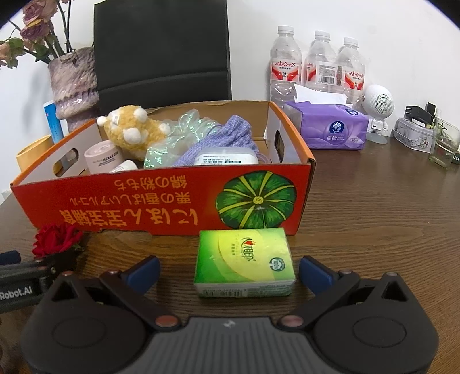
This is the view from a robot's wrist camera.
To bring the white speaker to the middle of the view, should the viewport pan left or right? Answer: right
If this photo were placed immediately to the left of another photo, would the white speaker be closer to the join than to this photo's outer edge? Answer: yes
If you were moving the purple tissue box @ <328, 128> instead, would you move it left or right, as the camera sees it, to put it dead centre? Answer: left
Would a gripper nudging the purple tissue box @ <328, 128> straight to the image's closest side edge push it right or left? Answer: right
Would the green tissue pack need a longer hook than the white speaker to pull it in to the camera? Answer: no
